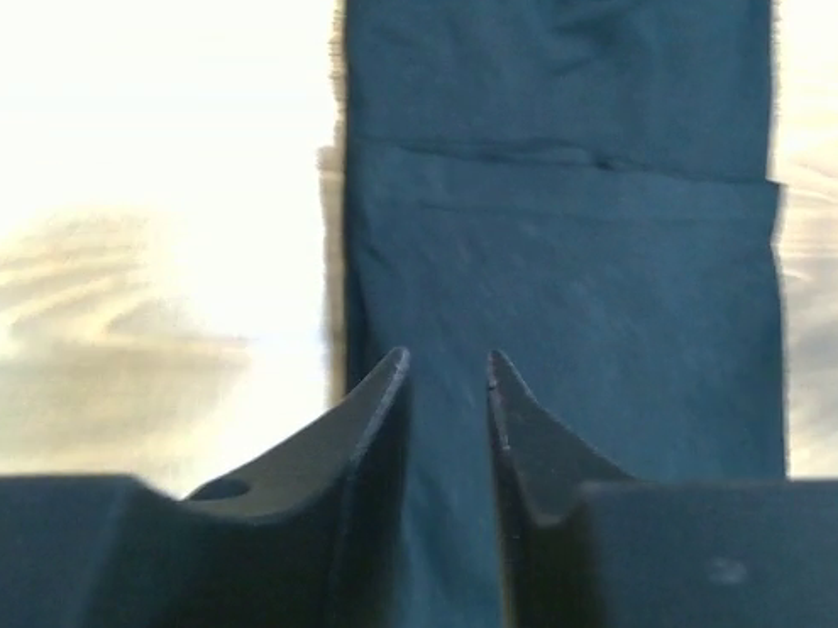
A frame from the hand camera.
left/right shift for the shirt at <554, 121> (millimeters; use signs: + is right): +39
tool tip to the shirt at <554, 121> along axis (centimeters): 14.1
